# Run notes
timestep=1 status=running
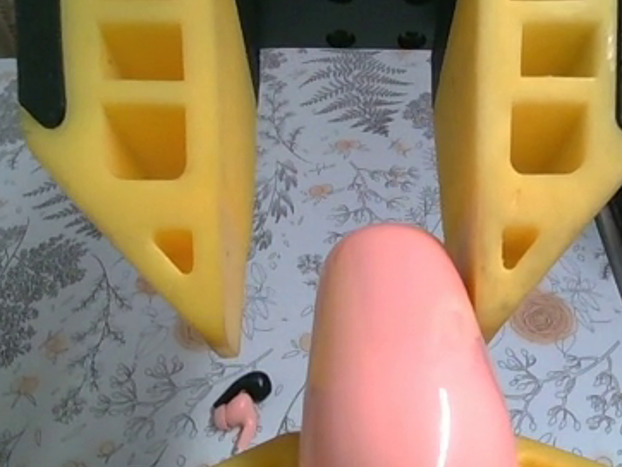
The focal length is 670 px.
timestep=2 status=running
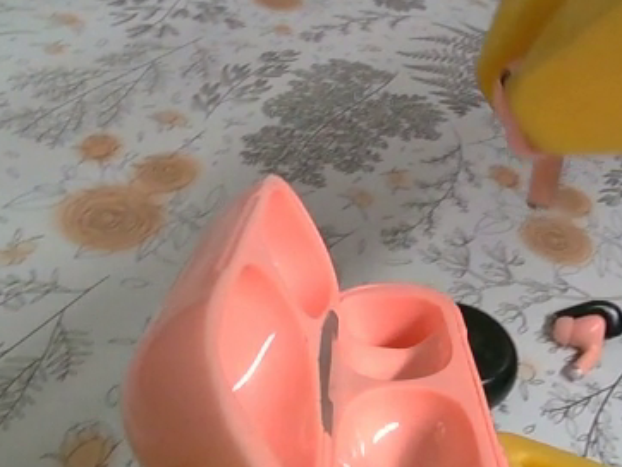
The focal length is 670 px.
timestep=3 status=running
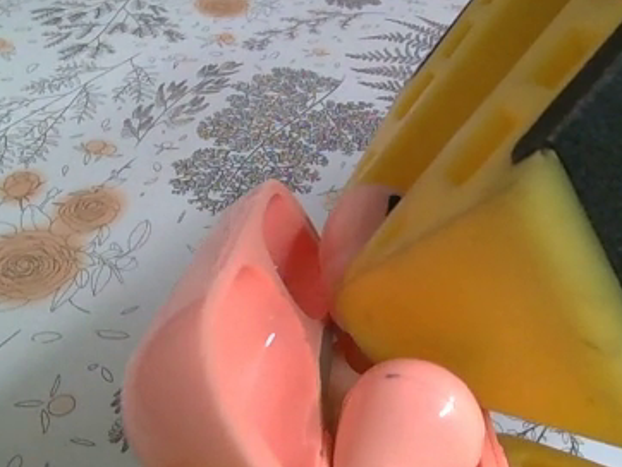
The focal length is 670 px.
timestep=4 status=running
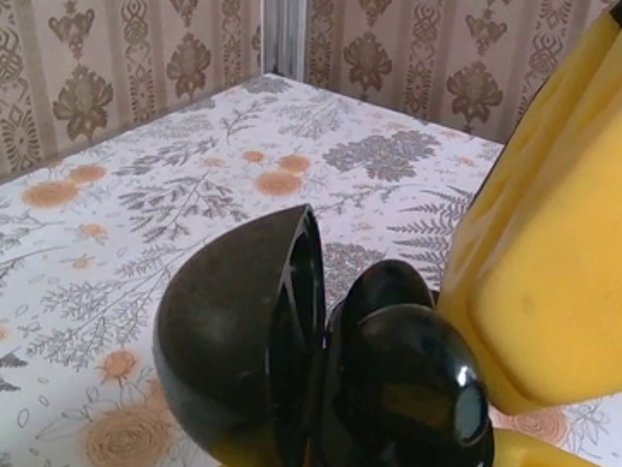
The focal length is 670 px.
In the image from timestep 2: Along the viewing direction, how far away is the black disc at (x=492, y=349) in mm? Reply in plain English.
Looks like 252 mm.
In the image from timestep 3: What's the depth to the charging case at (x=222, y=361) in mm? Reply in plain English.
56 mm.
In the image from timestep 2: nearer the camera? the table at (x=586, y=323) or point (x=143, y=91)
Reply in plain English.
Looks like the table at (x=586, y=323).
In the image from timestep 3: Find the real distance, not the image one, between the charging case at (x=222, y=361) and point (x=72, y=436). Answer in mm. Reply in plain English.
Approximately 216 mm.
